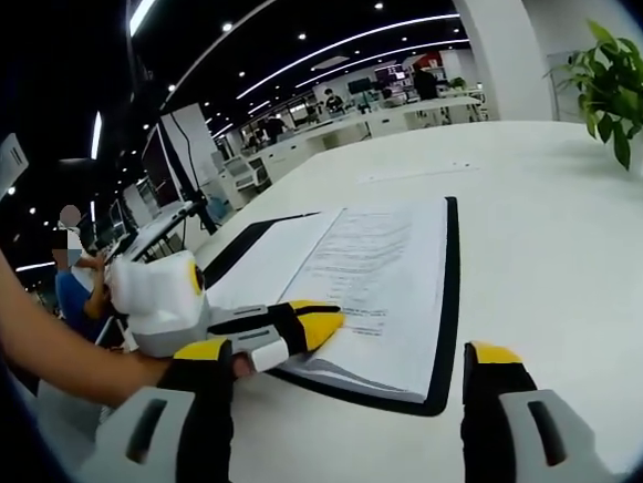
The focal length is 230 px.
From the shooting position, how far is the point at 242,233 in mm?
563

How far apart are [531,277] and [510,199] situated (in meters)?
0.165

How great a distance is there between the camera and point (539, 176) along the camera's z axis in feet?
0.897

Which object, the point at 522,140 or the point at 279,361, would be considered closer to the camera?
the point at 279,361

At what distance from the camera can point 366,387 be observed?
0.479 feet

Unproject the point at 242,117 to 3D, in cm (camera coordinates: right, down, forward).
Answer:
(-213.7, -323.9, 533.3)

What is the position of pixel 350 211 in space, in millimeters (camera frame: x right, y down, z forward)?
(49, -52, 396)

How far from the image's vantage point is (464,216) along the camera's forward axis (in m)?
0.277

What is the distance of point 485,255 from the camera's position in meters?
0.208

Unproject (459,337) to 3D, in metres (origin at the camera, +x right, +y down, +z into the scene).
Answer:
(0.110, 0.078, 0.153)

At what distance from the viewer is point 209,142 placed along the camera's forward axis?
14.074 feet

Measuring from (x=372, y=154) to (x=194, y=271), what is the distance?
2.352 feet

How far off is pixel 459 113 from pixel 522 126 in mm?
4087

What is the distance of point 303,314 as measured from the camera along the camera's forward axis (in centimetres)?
21.0

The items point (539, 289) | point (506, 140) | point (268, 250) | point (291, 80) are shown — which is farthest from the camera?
point (291, 80)

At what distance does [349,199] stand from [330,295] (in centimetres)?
27.3

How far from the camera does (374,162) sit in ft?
2.137

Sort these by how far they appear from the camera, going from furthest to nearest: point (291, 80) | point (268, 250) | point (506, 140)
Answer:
1. point (291, 80)
2. point (506, 140)
3. point (268, 250)

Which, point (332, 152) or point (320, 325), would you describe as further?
point (332, 152)

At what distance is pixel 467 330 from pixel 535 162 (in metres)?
0.442

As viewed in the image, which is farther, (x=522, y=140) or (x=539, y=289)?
(x=522, y=140)

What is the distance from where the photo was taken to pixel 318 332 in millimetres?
188

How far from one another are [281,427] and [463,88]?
5.792 meters
